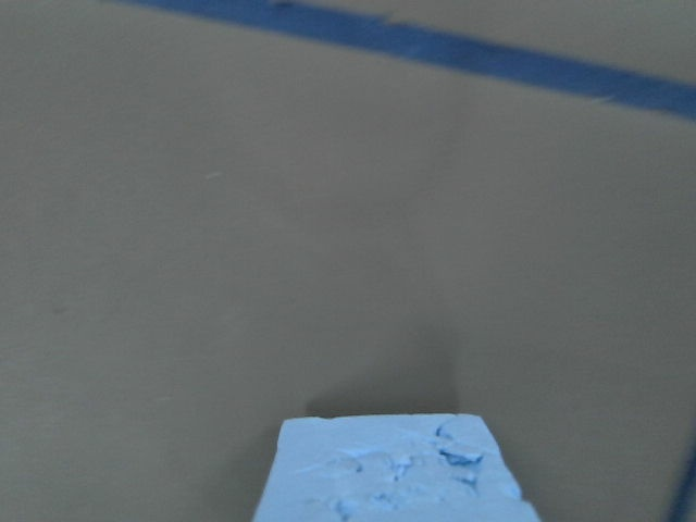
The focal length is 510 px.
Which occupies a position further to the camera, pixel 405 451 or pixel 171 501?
pixel 171 501

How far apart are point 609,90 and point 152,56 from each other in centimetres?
14.6

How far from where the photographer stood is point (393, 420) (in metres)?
0.15

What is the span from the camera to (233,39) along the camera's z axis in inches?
6.23

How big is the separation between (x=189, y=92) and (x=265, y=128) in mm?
26

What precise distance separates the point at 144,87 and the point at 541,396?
0.17 m

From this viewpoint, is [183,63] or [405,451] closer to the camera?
[405,451]

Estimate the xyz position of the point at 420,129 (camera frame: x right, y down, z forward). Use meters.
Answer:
(0.023, -0.043, 0.162)

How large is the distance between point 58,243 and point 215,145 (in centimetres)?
6.1

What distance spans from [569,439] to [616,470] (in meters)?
0.02

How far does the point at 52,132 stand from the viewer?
161 mm

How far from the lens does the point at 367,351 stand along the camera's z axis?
0.557 ft

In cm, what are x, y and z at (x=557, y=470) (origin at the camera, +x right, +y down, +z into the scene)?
(7.3, 7.2, 17.6)

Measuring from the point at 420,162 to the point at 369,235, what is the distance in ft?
0.09

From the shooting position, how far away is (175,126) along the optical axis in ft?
0.53

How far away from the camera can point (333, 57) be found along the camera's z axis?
159mm

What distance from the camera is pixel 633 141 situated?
0.538 feet

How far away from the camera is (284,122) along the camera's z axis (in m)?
0.16

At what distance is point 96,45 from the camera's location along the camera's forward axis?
0.16 m

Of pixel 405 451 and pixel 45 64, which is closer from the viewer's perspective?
pixel 405 451

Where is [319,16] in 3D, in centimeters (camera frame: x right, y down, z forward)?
(-0.9, -7.7, 15.8)
